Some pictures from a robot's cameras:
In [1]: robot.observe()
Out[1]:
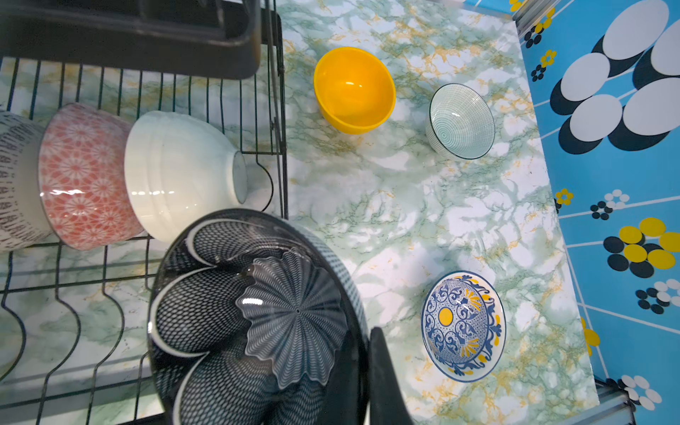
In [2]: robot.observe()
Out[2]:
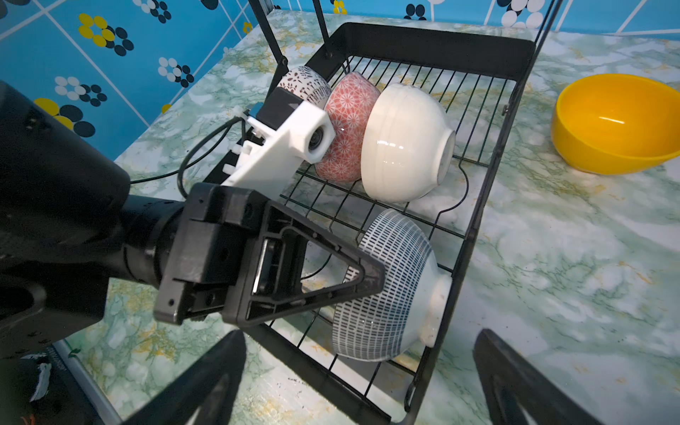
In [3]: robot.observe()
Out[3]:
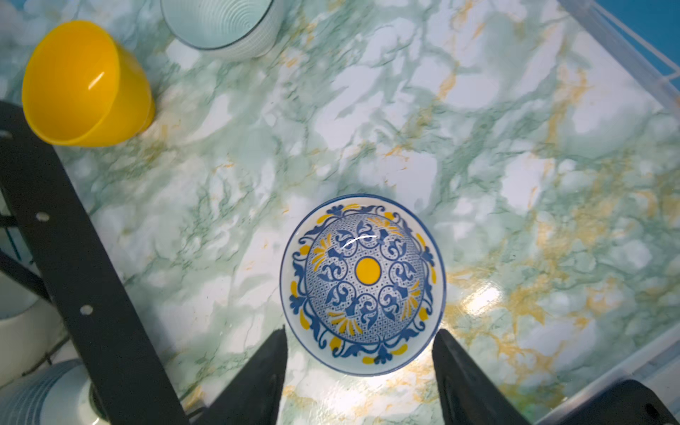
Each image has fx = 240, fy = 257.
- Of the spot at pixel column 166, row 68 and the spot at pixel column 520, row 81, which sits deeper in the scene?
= spot at pixel column 166, row 68
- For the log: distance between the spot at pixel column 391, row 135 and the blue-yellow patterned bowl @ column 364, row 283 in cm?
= 13.3
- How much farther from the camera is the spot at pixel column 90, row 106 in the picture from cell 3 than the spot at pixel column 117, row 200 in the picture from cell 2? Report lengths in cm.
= 11.9
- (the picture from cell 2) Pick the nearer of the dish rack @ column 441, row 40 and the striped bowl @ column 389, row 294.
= striped bowl
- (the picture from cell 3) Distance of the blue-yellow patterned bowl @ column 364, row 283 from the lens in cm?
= 21.5
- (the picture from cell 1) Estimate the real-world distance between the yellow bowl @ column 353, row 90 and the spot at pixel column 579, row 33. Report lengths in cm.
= 46.5
